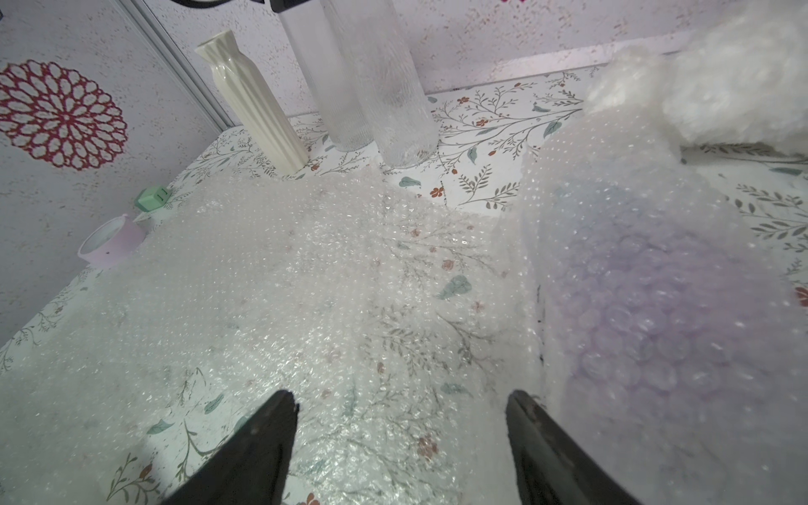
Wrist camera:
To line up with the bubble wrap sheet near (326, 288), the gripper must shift left.
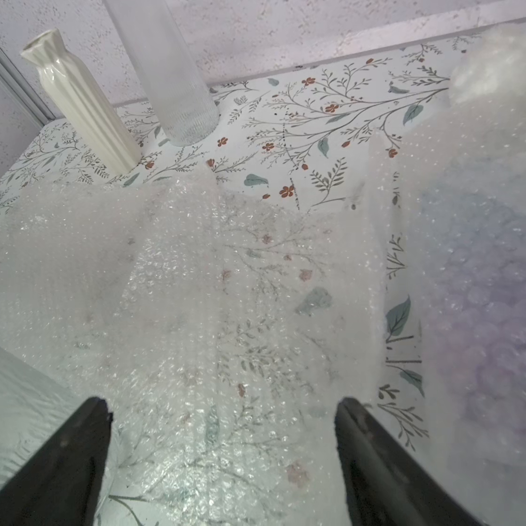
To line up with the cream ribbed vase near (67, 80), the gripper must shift left.
